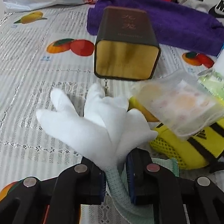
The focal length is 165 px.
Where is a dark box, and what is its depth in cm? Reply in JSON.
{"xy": [126, 48], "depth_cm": 19.0}
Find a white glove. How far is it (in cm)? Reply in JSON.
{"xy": [96, 120], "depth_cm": 11.6}
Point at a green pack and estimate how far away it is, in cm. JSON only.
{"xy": [222, 88], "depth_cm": 19.8}
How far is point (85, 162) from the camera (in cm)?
9.0
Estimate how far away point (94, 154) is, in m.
0.10
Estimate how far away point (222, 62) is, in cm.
23.5
